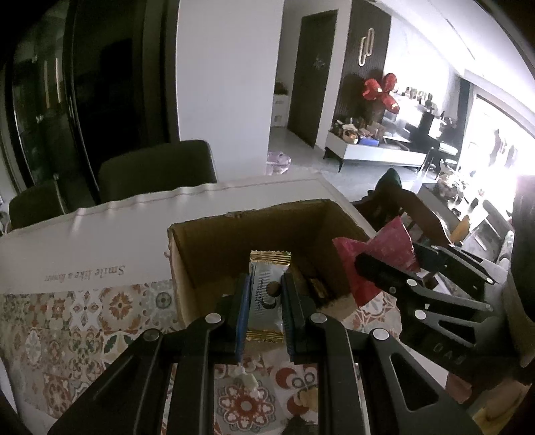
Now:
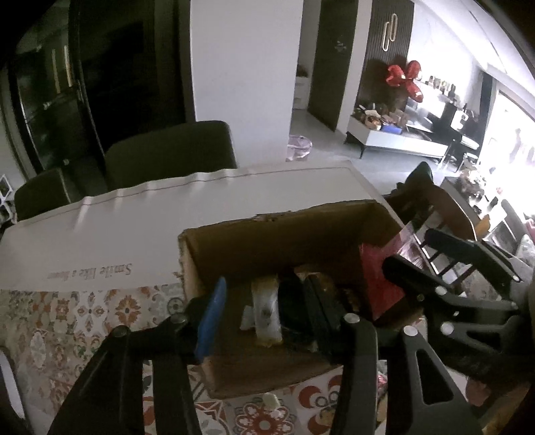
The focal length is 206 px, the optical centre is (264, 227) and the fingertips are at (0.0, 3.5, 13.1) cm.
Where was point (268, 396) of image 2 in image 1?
[247, 377]
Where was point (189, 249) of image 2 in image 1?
[175, 241]
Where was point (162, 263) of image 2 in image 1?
[151, 264]
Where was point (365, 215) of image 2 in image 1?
[322, 213]
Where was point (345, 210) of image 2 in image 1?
[302, 208]
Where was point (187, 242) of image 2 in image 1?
[174, 234]
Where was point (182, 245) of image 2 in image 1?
[171, 236]
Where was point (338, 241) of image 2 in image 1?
[302, 237]
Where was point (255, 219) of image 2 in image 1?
[227, 215]
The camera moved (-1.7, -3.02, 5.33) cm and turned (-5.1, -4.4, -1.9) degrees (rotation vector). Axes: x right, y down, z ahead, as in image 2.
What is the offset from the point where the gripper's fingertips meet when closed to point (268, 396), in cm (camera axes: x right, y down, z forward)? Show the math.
Match in image 1: (247, 377)
Lens distortion: too large to triangulate
Depth ≈ 20.0 cm
Right of the camera ≈ 0.5 cm
Down from the camera ≈ 21.8 cm
From the fingertips = (right, down, depth) − fingertips = (0.5, 21.8, 20.0) − (0.0, 3.5, 13.1) = (0.5, 18.3, 6.9) cm
Is that point where the fingertips would close? no
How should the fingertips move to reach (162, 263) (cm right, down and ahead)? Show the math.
Match in image 1: (151, 264)
Lens distortion: noticeable, but triangulation still works here
With the camera's turn undone = (151, 264) rotated by (5.1, 4.4, 1.9) degrees = (171, 241)
Shift in y = 241 − 263 = -22 px
Pixels from centre = 241 − 227 = 14 px
Depth = (focal length × move down − pixels from centre × move ahead) / shift = (206 × (-3.02) − 14 × 5.33) / (-22) = (-622.12 − 74.62) / (-22) = -696.74 / (-22) = 31.7 cm
Right of the camera ≈ -17.5 cm
Down from the camera ≈ 6.1 cm
From the fingertips = (right, down, depth) − fingertips = (-17.5, 6.1, 31.7) − (0.0, 3.5, 13.1) = (-17.5, 2.6, 18.6) cm
Is that point where the fingertips would close? no
